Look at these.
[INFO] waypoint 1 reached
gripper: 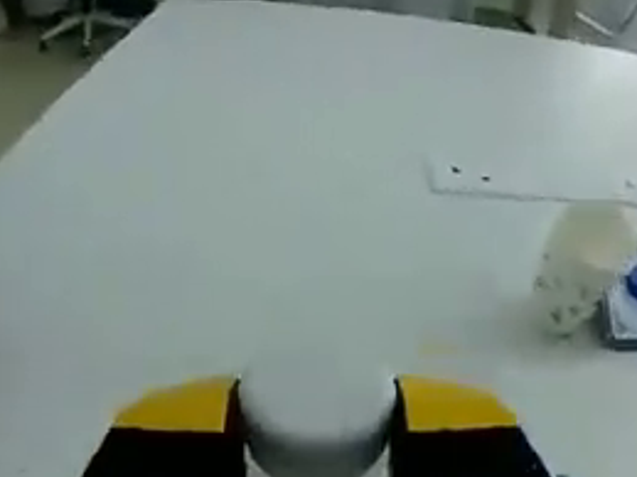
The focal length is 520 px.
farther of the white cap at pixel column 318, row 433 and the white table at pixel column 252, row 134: The white table
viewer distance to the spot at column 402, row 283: 16 inches
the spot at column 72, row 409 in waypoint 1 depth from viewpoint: 11 inches
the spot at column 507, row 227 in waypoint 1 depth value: 18 inches
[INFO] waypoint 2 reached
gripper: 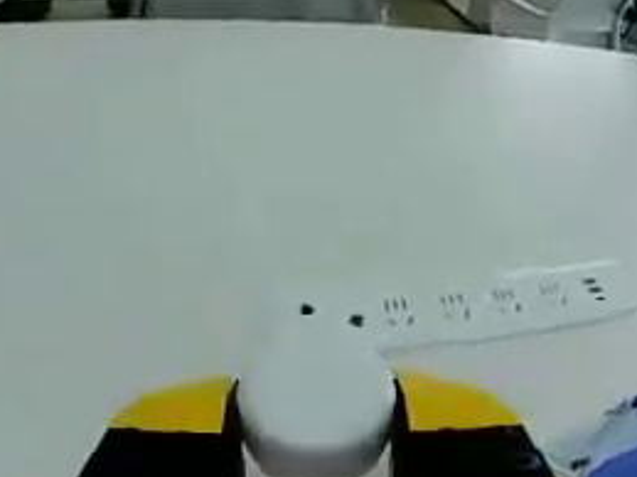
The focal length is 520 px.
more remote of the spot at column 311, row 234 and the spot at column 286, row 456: The spot at column 311, row 234
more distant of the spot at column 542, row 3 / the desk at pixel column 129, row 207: The spot at column 542, row 3
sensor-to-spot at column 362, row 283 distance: 14 inches
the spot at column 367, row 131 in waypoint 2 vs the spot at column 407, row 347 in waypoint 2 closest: The spot at column 407, row 347 in waypoint 2
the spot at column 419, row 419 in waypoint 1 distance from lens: 4 inches
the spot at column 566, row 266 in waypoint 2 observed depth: 15 inches
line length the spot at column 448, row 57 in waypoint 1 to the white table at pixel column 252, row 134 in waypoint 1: 16 inches
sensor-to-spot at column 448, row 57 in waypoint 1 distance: 31 inches
